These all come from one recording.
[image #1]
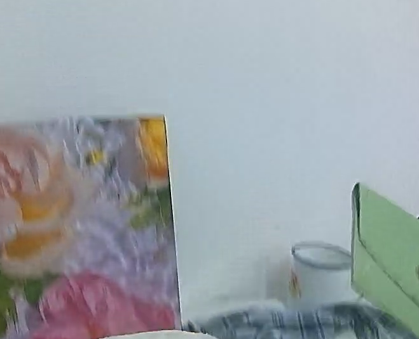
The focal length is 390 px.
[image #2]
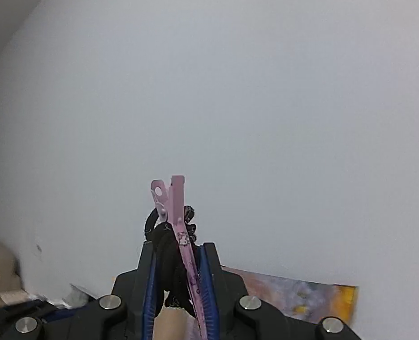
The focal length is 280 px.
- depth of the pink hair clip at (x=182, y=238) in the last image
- 0.111 m.
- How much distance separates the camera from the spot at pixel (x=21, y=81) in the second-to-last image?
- 0.415 m.
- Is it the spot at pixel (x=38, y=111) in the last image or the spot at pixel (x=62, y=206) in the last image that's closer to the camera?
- The spot at pixel (x=62, y=206) in the last image.
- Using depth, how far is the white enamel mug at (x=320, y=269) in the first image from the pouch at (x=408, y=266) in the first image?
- 0.432 m.
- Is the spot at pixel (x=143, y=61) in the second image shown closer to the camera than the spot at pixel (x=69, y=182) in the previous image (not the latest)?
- No.
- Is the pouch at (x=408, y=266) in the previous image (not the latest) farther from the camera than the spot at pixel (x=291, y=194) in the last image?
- No.
